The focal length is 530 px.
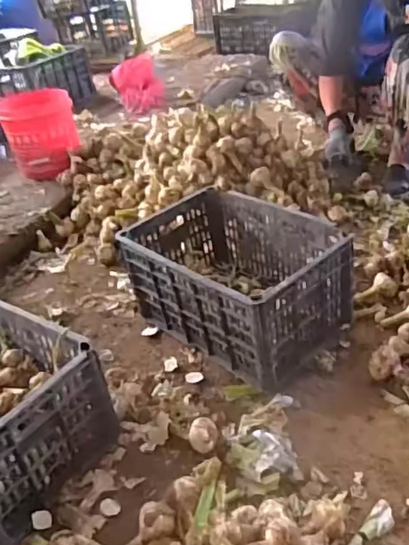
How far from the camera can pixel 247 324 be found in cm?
94.9

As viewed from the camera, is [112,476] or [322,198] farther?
[322,198]

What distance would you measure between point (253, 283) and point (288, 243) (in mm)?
131

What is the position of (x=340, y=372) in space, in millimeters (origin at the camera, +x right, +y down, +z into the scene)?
(281, 208, 1062)

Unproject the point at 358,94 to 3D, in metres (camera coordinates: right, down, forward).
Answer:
(0.529, -0.600, 1.828)

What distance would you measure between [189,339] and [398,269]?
539 millimetres

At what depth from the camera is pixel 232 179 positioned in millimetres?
1591

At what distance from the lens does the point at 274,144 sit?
1.666 metres

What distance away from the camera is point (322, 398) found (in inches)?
39.58

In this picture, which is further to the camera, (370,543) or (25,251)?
(25,251)

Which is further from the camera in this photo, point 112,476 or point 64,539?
point 112,476

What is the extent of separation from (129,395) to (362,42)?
1.238 meters

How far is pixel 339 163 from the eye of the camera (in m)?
1.556

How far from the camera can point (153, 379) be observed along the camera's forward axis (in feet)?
3.522

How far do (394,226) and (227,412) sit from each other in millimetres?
798

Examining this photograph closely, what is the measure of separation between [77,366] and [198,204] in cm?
57.5

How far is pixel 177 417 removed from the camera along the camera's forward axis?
0.982 m

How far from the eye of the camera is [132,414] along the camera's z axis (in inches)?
39.73

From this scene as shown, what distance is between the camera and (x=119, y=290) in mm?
1385

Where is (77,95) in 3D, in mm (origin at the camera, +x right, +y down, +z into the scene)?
(-549, -773, 2527)

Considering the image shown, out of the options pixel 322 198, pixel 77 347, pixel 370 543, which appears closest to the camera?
pixel 370 543

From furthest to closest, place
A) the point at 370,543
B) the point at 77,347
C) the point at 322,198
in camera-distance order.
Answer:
the point at 322,198, the point at 77,347, the point at 370,543

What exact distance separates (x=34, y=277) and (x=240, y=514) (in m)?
0.928
